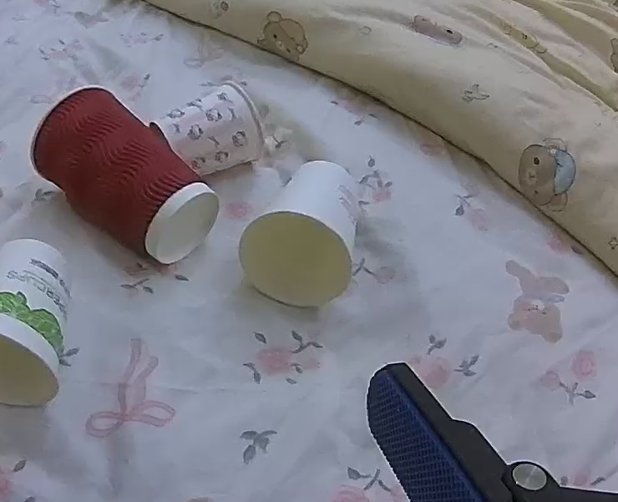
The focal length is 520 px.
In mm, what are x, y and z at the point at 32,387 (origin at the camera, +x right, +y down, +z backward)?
(-146, 78, -243)

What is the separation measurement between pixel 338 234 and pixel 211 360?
10.4 centimetres

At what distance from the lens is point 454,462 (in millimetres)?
84

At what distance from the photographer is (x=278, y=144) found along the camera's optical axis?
0.431 m

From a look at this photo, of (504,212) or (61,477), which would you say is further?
(504,212)

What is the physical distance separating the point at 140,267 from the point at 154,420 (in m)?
0.113

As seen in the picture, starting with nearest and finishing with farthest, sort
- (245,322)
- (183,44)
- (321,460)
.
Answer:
(321,460)
(245,322)
(183,44)

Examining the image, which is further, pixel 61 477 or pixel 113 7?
pixel 113 7

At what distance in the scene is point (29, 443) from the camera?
243 millimetres

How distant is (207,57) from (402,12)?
0.216 metres

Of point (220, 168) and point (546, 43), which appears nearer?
point (220, 168)

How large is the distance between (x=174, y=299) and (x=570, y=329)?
27.1cm

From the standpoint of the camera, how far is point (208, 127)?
368 mm

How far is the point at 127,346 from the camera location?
0.294 m

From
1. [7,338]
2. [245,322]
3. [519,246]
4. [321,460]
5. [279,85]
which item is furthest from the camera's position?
[279,85]

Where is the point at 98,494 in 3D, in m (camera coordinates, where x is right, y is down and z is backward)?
(-0.102, 0.131, -0.232)

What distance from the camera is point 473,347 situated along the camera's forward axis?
31.1cm

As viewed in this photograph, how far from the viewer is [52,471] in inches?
9.25

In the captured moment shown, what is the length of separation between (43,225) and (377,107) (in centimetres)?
31.0

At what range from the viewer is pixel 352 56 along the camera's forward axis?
45.3cm

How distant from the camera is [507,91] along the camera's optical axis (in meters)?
0.394

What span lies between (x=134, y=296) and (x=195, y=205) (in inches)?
2.79

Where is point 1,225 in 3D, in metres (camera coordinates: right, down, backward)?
(-0.234, -0.019, -0.343)
